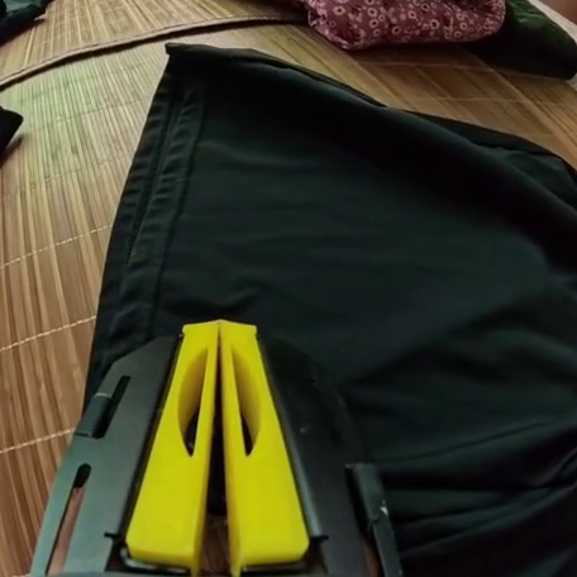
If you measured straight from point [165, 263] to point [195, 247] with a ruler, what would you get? 1.8 centimetres.
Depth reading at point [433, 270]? 18.8 centimetres.
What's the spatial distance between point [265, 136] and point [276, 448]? 21.5 centimetres.
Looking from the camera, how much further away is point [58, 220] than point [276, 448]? 10.2 centimetres.
